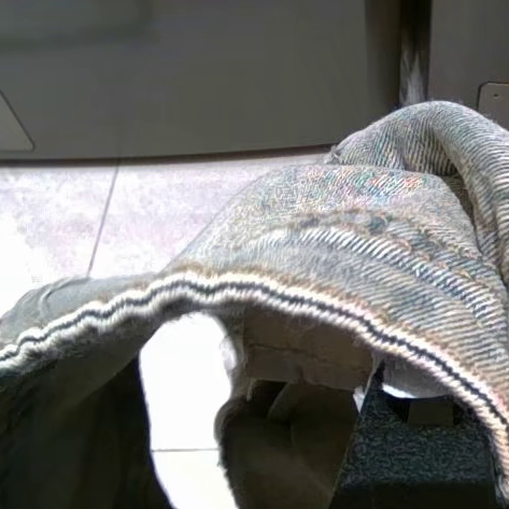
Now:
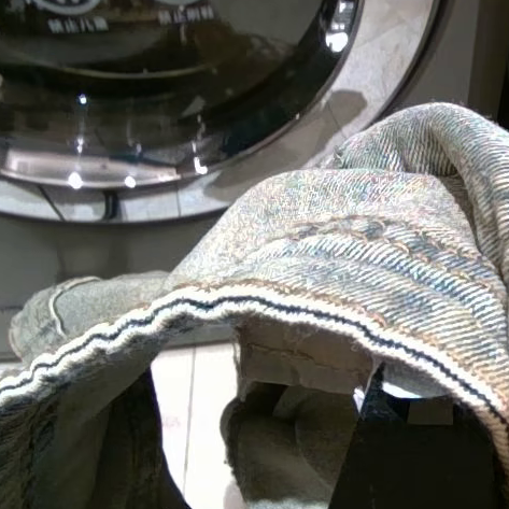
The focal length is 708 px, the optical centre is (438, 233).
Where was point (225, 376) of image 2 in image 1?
[145, 194]
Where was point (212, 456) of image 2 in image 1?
[120, 264]
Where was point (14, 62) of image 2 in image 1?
out of view
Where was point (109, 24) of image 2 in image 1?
out of view
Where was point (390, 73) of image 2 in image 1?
out of view
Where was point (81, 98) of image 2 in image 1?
out of view
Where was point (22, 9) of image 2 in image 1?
out of view
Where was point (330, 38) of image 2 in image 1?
out of view
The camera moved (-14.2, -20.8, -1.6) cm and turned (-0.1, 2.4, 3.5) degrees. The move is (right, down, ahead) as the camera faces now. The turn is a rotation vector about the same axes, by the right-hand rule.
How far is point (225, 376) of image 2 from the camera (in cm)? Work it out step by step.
In image 1: (145, 194)
Lens distortion: small
Corrected for the turn = (145, 194) rotated by (0.1, -2.4, -3.5) degrees = (108, 211)
Disparity in y = 211 - 376 = -165 px
Pixels from centre = 211 - 233 = -22 px
Depth = (focal length · move down - pixels from centre · move ahead) / disparity = (708 · (-20.8) - (-22) · (-1.6)) / (-165) = (-14726.4 - 35.2) / (-165) = -14761.6 / (-165) = 89.5 cm
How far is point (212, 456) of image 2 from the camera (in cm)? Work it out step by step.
In image 1: (120, 264)
Lens distortion: small
Corrected for the turn = (120, 264) rotated by (0.1, -2.4, -3.5) degrees = (86, 284)
Disparity in y = 284 - 456 = -172 px
Pixels from centre = 284 - 233 = 51 px
Depth = (focal length · move down - pixels from centre · move ahead) / disparity = (708 · (-20.8) - 51 · (-1.6)) / (-172) = (-14726.4 - (-81.6)) / (-172) = -14644.8 / (-172) = 85.1 cm
